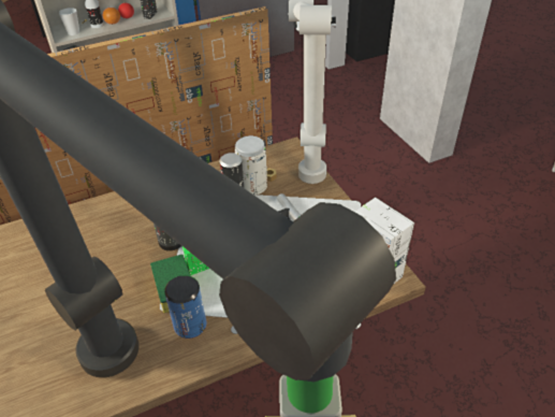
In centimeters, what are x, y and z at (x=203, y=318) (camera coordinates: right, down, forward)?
(-14.5, 21.6, 103.9)

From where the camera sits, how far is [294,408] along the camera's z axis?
0.469 meters

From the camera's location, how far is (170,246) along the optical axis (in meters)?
1.210

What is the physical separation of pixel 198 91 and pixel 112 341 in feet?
2.703

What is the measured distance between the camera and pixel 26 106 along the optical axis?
19.49 inches

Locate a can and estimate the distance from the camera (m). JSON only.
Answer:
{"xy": [186, 306], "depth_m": 0.976}

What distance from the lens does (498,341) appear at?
71.93 inches

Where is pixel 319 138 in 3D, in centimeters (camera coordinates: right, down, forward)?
(10.2, -17.1, 129.1)

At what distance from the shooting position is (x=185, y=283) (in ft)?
3.265

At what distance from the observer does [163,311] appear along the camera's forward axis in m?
1.087

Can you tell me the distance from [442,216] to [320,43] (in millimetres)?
1406

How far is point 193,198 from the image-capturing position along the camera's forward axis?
397mm

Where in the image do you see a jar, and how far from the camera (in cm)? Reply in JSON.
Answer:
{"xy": [252, 163], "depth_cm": 127.8}

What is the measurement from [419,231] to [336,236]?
193.1 cm

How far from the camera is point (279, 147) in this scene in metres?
1.501

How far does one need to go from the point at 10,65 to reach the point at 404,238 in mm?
765
